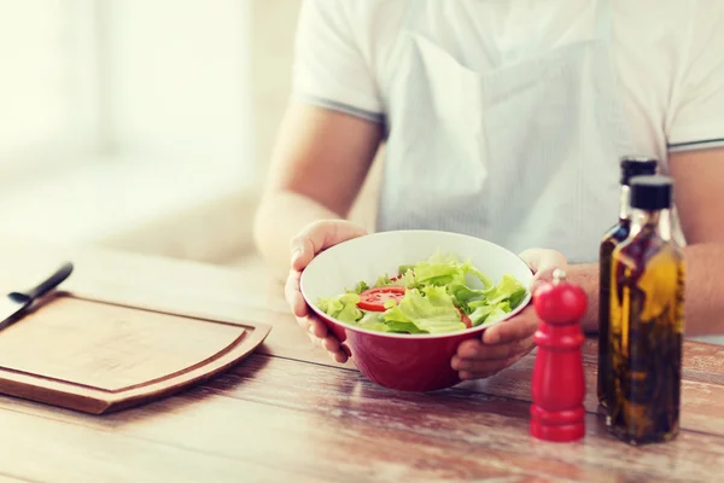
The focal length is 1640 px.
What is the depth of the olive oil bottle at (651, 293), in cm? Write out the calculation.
Edges: (651, 176), (642, 443)
Real span ≈ 22.3 cm
Apparent span = √((651 - 642)² + (443 - 176)²) = 267 px
Depth = focal length × real span / apparent span = 1640 × 22.3 / 267 = 137.0 cm
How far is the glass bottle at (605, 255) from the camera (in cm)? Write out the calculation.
Edges: (648, 157), (598, 398)
Real span ≈ 21.4 cm
Apparent span = √((648 - 598)² + (398 - 157)²) = 246 px
Depth = focal length × real span / apparent span = 1640 × 21.4 / 246 = 142.7 cm
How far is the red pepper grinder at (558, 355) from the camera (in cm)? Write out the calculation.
Edges: (559, 270), (554, 441)
Real span ≈ 14.8 cm
Apparent span = √((559 - 554)² + (441 - 270)²) = 171 px
Depth = focal length × real span / apparent span = 1640 × 14.8 / 171 = 141.9 cm
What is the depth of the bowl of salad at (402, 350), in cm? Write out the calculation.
Edges: (301, 292), (531, 293)
Real span ≈ 21.6 cm
Apparent span = √((531 - 301)² + (293 - 292)²) = 230 px
Depth = focal length × real span / apparent span = 1640 × 21.6 / 230 = 154.0 cm
